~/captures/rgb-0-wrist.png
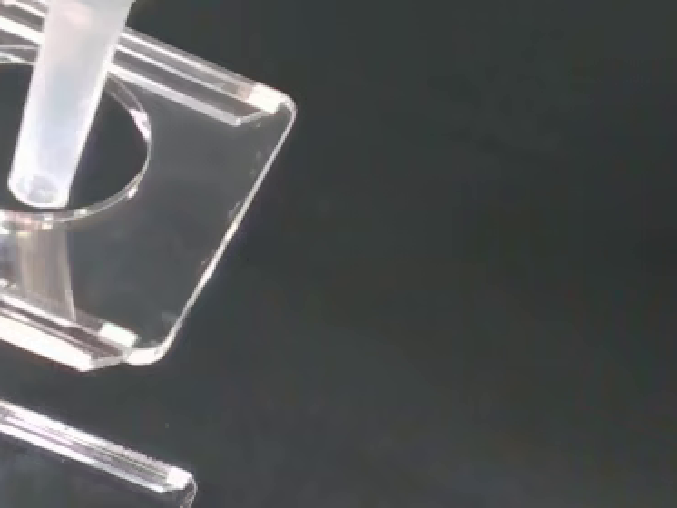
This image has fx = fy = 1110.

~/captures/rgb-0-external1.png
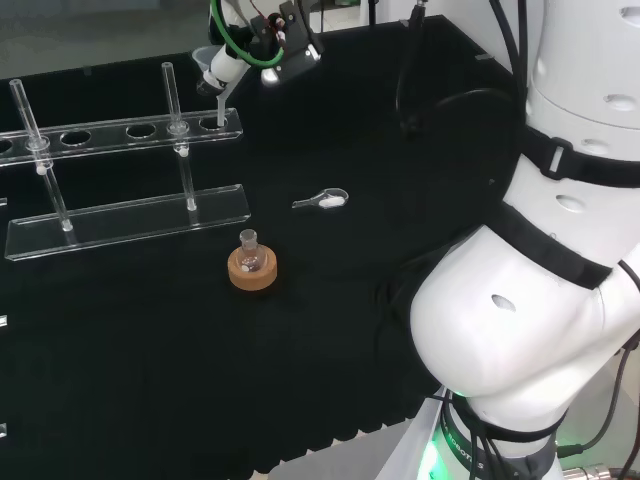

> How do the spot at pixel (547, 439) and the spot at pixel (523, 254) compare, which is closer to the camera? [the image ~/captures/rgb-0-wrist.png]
spot at pixel (547, 439)
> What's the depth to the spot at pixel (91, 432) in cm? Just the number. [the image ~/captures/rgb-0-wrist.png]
36.9
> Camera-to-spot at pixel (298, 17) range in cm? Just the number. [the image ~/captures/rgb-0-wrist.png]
55.1
